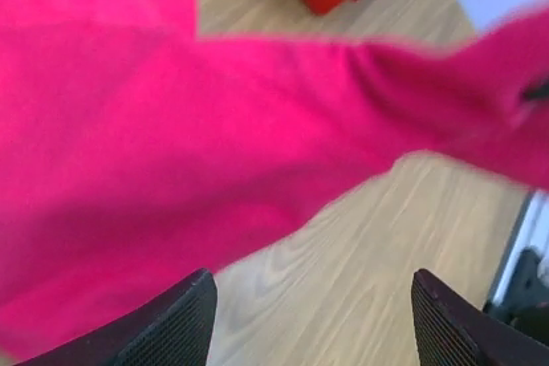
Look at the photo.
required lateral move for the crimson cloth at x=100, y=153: Left
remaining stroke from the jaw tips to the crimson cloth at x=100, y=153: 6.1 centimetres
